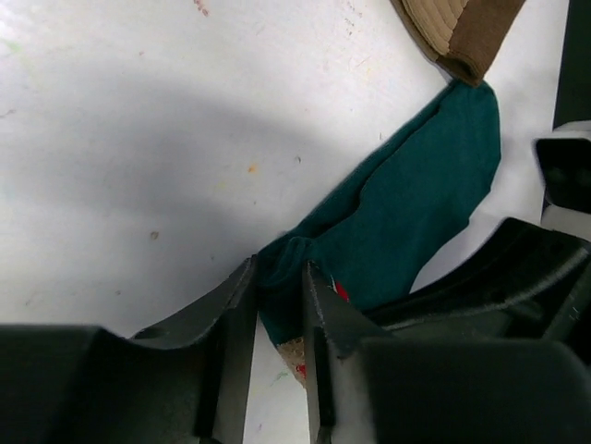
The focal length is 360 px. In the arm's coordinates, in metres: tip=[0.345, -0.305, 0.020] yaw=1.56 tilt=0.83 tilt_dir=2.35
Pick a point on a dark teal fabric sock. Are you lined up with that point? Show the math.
Dark teal fabric sock: at (413, 194)
Spot straight below the gripper: (279, 267)
Gap right in the picture ≈ 0.090 m
Gap up in the picture ≈ 0.017 m
Picture right, in the arm's axes = (cos(yaw), sin(yaw)) = (cos(1.56), sin(1.56)) = (0.011, 1.000)
Picture up, in the arm's axes = (-sin(yaw), cos(yaw)) = (-1.000, 0.011)
Move = gap right × picture right + gap up × picture up = 0.090 × (0.011, 1.000) + 0.017 × (-1.000, 0.011) = (-0.016, 0.090) m
Goal = tip + move = (0.345, -0.305) + (-0.016, 0.090) = (0.329, -0.215) m
Distance to move = √((-0.016)² + 0.090²) = 0.091 m
Lined up (within 0.02 m)? 0.091 ≥ 0.02, so no
